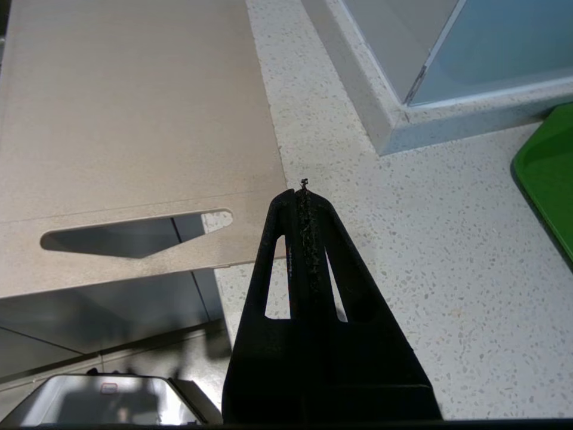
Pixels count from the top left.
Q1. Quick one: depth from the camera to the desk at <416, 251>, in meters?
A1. ~0.319 meters

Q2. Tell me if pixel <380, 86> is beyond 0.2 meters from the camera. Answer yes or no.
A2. yes

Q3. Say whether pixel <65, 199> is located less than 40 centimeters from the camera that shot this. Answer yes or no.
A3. yes

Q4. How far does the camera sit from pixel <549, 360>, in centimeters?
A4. ~29.3 centimeters

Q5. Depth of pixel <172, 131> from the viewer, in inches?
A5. ~13.2 inches

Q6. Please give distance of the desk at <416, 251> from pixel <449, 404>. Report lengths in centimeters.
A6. ~11.2 centimeters

